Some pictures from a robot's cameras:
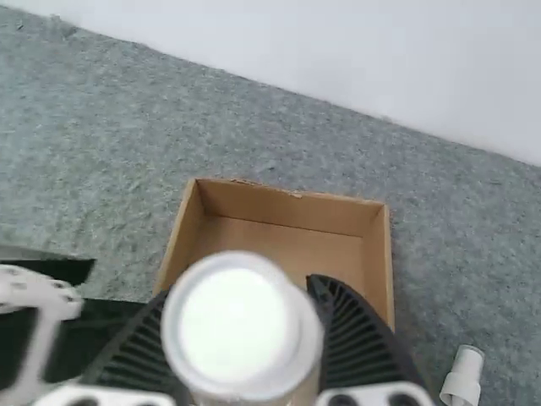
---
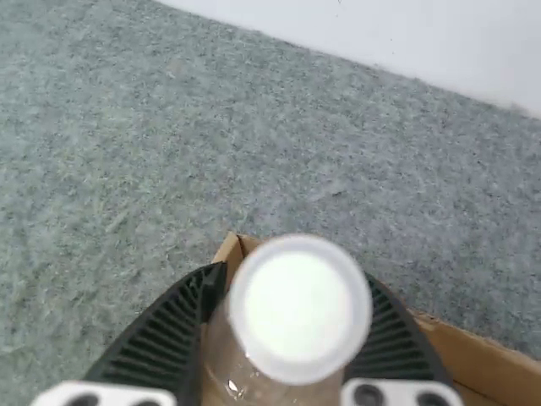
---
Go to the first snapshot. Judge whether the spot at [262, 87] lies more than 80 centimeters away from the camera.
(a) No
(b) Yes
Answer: a
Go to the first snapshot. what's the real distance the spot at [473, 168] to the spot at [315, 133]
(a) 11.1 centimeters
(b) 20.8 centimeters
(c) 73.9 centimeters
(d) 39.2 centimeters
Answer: b
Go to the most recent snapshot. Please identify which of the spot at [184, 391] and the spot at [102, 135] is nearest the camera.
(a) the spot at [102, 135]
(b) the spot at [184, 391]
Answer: b
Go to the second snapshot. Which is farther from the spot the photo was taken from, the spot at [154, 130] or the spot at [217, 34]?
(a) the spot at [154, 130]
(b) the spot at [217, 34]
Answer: b
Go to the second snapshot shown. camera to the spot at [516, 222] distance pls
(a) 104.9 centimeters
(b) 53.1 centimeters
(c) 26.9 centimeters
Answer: c
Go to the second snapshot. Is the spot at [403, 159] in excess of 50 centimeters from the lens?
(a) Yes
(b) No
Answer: b
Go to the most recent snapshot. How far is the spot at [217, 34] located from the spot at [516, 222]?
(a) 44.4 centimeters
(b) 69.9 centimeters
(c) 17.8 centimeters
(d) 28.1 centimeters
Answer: d
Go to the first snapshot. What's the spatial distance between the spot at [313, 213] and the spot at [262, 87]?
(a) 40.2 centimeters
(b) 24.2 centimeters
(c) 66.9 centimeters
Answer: b
